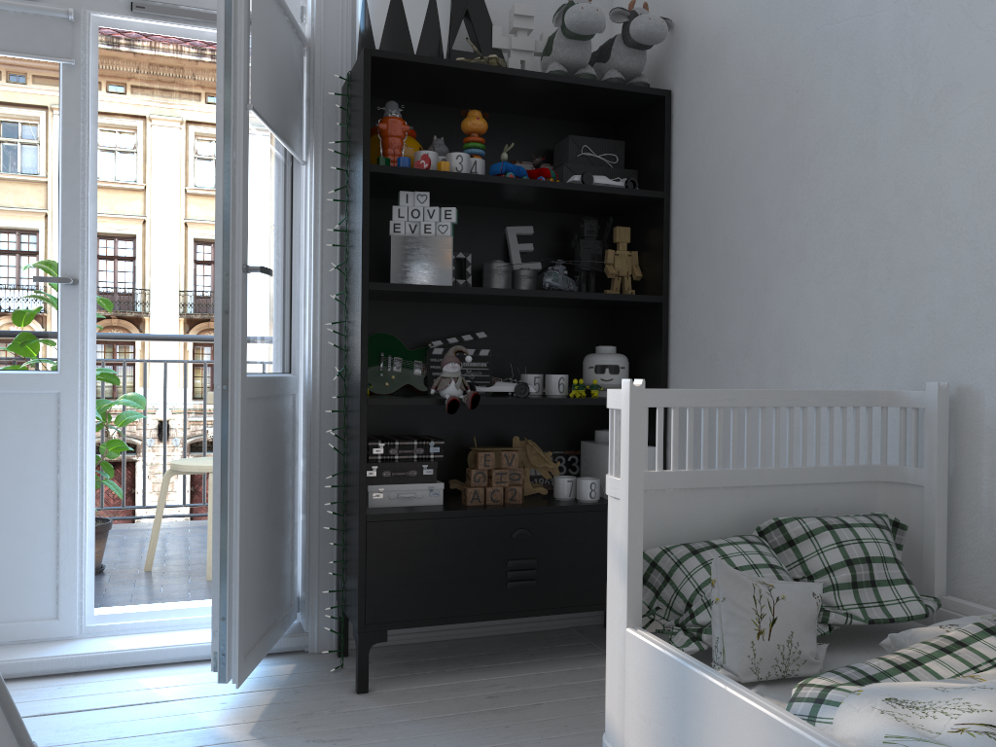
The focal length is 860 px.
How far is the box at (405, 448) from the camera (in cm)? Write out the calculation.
Endpoints: (367, 451), (443, 448)
True span ~ 21.8 cm
Span in pixels = sqrt((443 - 367)**2 + (451 - 448)**2) = 76 px
Depth = focal length * true span / span in pixels = 860 * 21.8 / 76 = 246.7 cm
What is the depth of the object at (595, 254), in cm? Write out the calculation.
Endpoints: (594, 218), (582, 291)
True span ~ 23.1 cm
Span in pixels = sqrt((594 - 582)**2 + (291 - 218)**2) = 74 px
Depth = focal length * true span / span in pixels = 860 * 23.1 / 74 = 268.5 cm
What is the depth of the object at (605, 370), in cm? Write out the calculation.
Endpoints: (582, 368), (629, 368)
True span ~ 14.4 cm
Span in pixels = 629 - 582 = 47 px
Depth = focal length * true span / span in pixels = 860 * 14.4 / 47 = 263.5 cm
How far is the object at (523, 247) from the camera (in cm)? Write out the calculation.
Endpoints: (520, 226), (527, 269)
True span ~ 13.8 cm
Span in pixels = sqrt((527 - 520)**2 + (269 - 226)**2) = 44 px
Depth = focal length * true span / span in pixels = 860 * 13.8 / 44 = 269.7 cm
